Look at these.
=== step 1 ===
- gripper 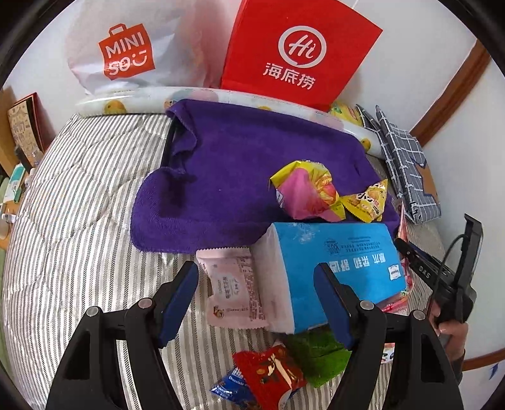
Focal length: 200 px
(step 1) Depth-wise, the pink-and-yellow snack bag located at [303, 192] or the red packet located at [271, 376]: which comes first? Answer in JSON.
{"result": "red packet"}

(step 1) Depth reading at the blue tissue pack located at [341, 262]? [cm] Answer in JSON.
{"result_cm": 14.4}

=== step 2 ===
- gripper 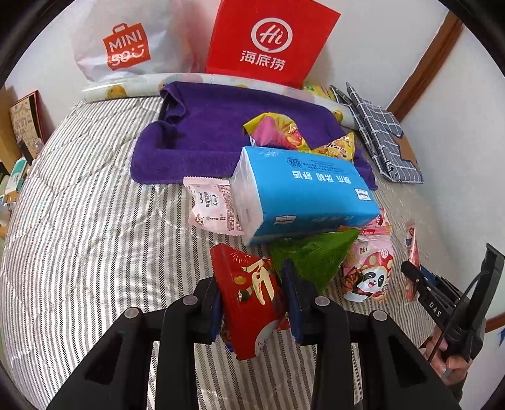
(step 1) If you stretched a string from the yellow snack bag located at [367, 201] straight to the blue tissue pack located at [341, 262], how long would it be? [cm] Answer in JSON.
{"result_cm": 12.8}

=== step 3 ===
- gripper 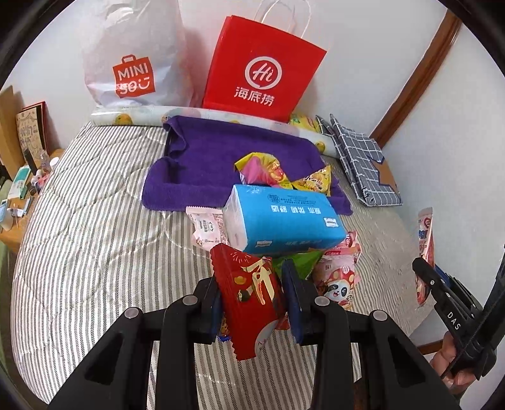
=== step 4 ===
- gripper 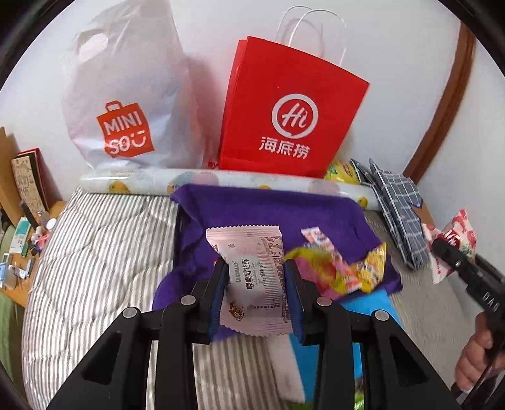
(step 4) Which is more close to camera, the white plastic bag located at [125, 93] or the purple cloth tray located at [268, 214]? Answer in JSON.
{"result": "white plastic bag"}

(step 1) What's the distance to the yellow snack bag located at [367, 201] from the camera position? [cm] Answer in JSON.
{"result_cm": 22.9}

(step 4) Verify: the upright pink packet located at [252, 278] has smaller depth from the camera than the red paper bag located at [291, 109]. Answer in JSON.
{"result": true}

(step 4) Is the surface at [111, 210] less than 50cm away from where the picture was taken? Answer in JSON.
{"result": true}

